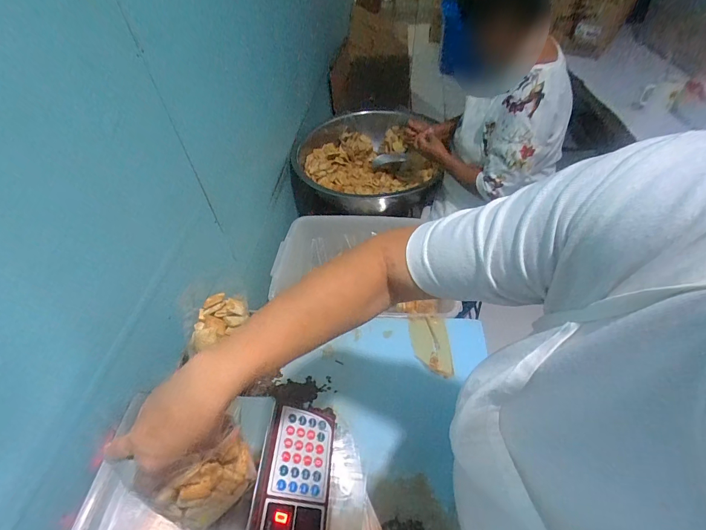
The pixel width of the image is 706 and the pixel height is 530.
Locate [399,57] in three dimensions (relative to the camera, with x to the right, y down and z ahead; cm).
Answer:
(30.4, -136.7, 231.6)

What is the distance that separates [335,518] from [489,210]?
0.495 meters

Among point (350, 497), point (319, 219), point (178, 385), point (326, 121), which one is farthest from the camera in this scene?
point (326, 121)

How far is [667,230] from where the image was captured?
19.0cm

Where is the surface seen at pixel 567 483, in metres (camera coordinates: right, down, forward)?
(0.134, 0.136, 0.219)

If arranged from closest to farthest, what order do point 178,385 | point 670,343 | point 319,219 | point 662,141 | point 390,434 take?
point 670,343 → point 662,141 → point 178,385 → point 390,434 → point 319,219

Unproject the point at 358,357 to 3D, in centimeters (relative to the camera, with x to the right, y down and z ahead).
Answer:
(1.1, 17.9, 68.3)

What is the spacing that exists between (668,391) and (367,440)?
481mm

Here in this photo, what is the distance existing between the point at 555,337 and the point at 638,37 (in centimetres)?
152.8

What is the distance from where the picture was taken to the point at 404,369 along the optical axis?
2.206 ft

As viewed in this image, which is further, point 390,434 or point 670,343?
point 390,434

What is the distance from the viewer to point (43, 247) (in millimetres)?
704

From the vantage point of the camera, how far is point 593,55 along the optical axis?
1.433 meters

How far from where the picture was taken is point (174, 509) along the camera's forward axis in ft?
1.235

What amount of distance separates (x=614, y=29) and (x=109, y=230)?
190.7 cm

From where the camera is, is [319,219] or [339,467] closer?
[339,467]

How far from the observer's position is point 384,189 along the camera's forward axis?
143.1 centimetres

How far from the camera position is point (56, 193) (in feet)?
2.316

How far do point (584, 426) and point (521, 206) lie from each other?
0.492 feet

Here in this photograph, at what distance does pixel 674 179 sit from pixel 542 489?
206mm

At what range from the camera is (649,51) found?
1.182 meters

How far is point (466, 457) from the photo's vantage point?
0.884 ft

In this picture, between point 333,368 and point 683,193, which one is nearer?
point 683,193
